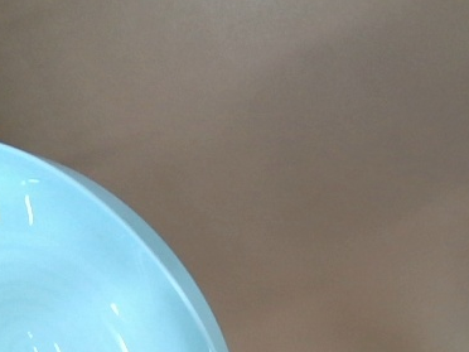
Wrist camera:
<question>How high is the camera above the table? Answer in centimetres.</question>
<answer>49.4</answer>
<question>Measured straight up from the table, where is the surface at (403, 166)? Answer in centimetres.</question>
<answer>0.0</answer>
